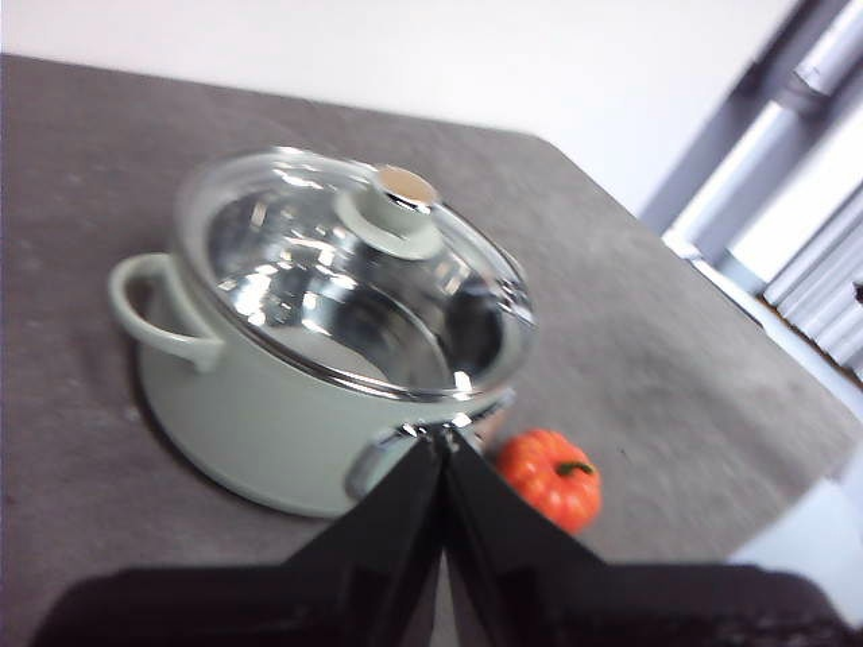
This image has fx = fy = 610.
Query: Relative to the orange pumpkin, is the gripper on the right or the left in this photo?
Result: Left.
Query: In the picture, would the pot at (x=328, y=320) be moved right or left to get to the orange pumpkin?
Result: Right.
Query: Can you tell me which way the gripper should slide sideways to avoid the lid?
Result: Right.
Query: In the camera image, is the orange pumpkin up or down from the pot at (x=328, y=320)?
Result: Down.
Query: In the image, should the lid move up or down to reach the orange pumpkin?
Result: Down.
